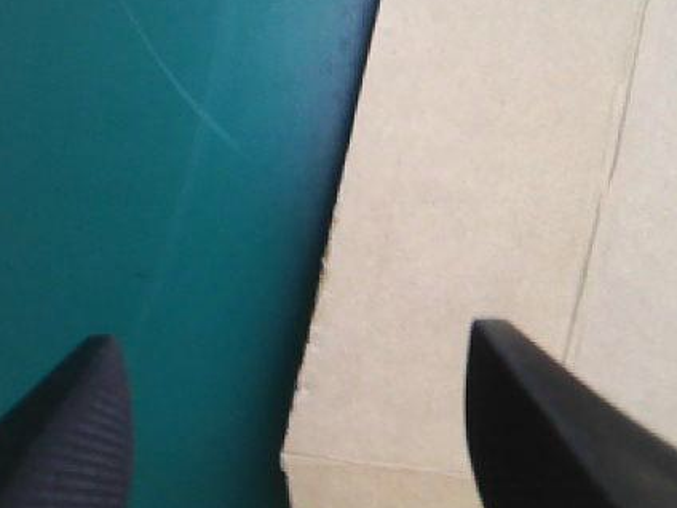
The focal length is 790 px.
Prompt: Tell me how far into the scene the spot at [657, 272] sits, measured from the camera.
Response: 0.307 metres

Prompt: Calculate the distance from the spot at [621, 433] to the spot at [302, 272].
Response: 0.219 metres

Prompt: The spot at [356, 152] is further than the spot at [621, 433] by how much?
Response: 0.211 metres

